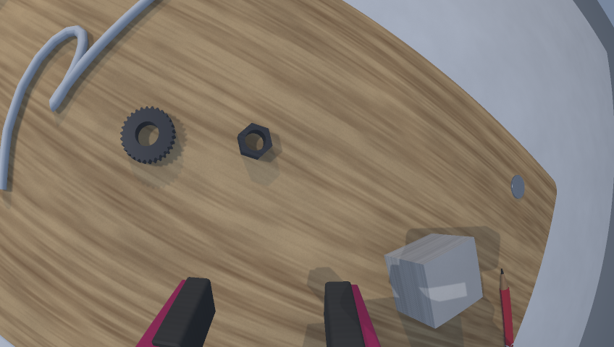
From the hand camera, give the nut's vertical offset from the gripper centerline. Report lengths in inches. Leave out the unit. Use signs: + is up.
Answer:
1.4
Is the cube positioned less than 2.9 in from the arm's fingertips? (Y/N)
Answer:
N
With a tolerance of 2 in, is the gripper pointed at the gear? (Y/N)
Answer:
N
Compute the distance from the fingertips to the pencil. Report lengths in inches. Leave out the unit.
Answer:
9.0
